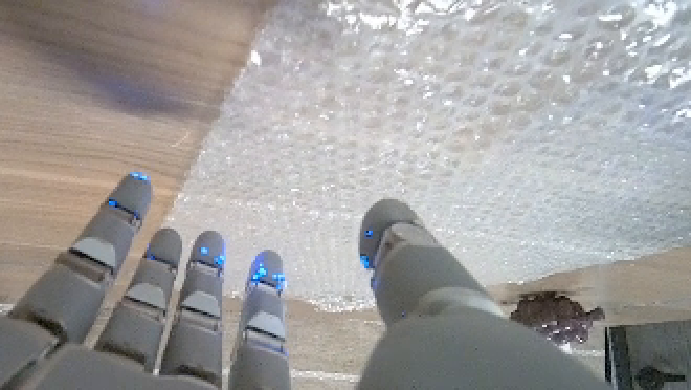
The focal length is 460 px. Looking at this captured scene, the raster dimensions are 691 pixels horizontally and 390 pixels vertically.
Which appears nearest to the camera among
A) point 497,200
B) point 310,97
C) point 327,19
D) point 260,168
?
point 327,19

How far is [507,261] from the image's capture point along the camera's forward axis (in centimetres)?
53.8

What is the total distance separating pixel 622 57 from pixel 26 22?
226 millimetres

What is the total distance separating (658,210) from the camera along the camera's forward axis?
40.3 centimetres

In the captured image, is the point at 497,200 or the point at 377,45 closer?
the point at 377,45

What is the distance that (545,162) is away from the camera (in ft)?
1.00

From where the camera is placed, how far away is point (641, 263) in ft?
1.90

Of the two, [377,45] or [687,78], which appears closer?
[377,45]

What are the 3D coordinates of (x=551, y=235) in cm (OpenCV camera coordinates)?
(17.1, 3.7, 45.7)

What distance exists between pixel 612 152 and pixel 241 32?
8.55 inches

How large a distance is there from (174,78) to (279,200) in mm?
148

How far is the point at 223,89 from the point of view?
0.21 m

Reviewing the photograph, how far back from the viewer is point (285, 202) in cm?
33.9

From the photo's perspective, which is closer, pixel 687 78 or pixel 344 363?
pixel 687 78

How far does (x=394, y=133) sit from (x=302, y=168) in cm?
5.9

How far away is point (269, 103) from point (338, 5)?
62 millimetres

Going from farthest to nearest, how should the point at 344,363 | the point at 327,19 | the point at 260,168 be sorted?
the point at 344,363
the point at 260,168
the point at 327,19

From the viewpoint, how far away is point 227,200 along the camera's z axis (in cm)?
32.6

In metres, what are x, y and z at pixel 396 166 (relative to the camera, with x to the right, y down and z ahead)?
(0.027, -0.014, 0.295)

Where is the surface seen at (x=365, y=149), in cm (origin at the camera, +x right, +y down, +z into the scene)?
(0.8, -2.2, 27.2)

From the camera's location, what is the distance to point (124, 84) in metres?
0.20

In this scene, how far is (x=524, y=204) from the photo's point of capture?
0.37m

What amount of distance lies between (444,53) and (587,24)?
0.150 ft
